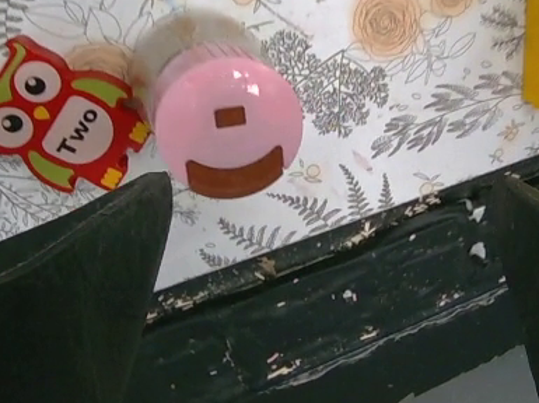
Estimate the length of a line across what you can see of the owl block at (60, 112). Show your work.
True size ~ 4.9 cm
Endpoints: (30, 170), (83, 71)
Size in the image = sqrt((83 - 30)**2 + (170 - 71)**2) = 112 px
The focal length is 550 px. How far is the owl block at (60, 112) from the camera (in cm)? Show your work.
Depth = focal length * true size / size in the image = 550 * 4.9 / 112 = 24.1 cm
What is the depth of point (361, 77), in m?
0.30
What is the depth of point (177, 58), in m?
0.18
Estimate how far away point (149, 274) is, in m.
0.13
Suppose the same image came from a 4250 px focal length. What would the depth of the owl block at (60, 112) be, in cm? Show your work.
Depth = focal length * true size / size in the image = 4250 * 4.9 / 112 = 185.9 cm
